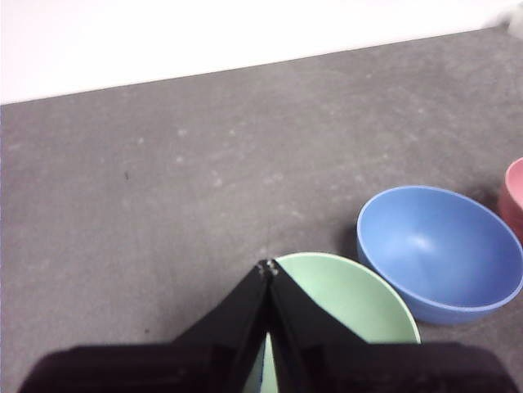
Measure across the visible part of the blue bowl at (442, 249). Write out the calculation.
True span ≈ 15.1 cm
Opposite edges: (382, 191), (497, 308)
Span in pixels = √((497 - 382)² + (308 - 191)²) = 164 px
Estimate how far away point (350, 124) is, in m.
0.61
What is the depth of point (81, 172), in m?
0.53
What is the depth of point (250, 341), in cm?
9.1
